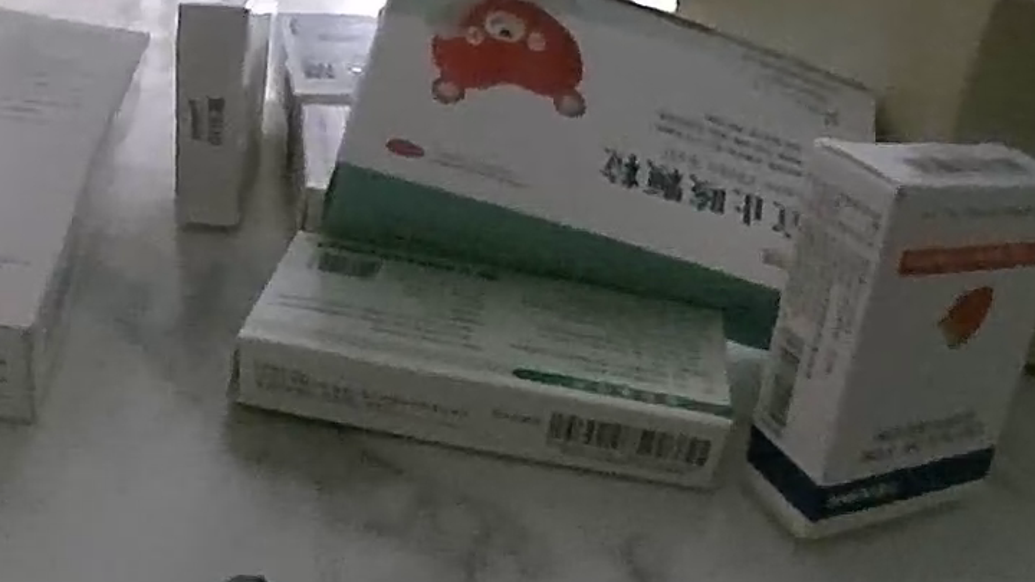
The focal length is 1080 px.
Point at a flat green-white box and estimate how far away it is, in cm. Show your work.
Position in the image: (479, 367)
Edges: (246, 316), (732, 406)
Apparent size = sqrt((732 - 246)^2 + (406 - 316)^2) = 494 px
True size ≈ 11.2 cm
Distance = focal length * true size / apparent size = 1080 * 11.2 / 494 = 24.5 cm
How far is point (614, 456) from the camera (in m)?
0.243
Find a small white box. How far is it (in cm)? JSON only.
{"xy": [910, 316], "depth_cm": 21.8}
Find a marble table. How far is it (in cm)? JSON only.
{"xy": [479, 575], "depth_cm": 21.5}
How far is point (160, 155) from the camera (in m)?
0.332
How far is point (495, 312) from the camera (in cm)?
25.4
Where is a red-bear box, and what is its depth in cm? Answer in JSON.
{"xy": [594, 115], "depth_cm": 26.2}
